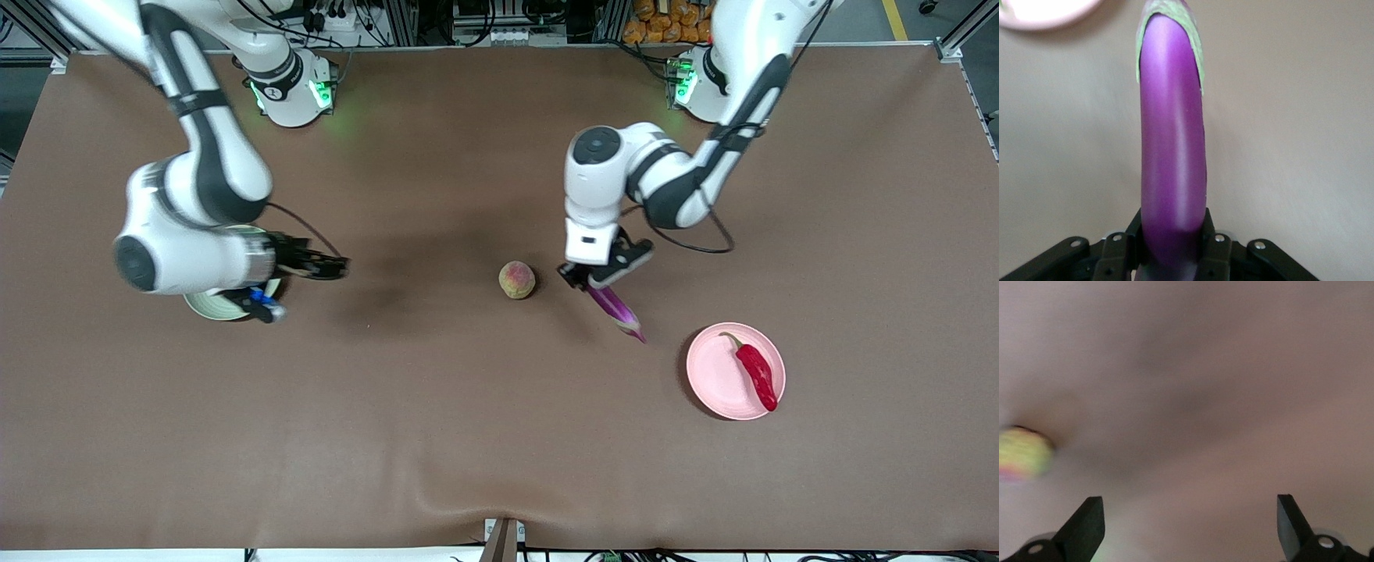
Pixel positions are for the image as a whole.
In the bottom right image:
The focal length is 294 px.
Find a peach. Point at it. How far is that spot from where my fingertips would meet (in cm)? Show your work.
Where the fingertips would meet: at (1190, 500), depth ≈ 16.4 cm
Peach: at (1017, 453), depth ≈ 40.2 cm
Ahead = object depth − fingertip depth = 40.2 − 16.4 = 23.8 cm
Right of the fingertips ≈ -25.6 cm
Down from the fingertips ≈ 2.3 cm
Distance = √(ahead² + right² + down²) = √(23.8² + (-25.6)² + 2.3²) = 35.0 cm
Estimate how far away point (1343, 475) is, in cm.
41.2
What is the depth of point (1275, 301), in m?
0.278
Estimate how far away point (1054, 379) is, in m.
0.365
